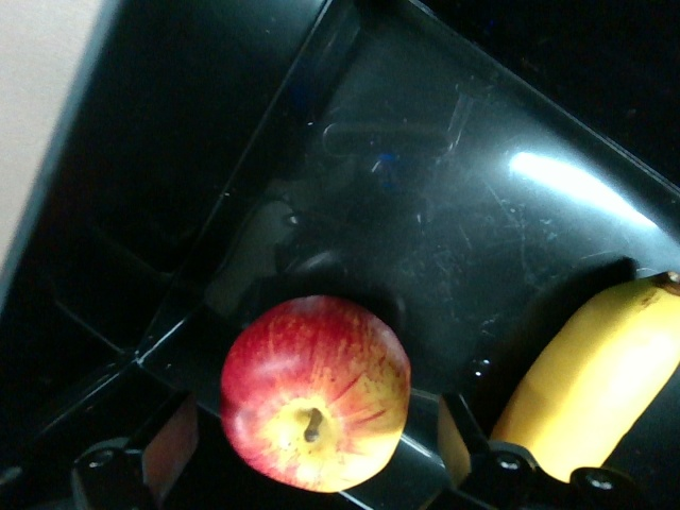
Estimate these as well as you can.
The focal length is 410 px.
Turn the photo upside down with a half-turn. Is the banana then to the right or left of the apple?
left
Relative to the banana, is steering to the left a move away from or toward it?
away from
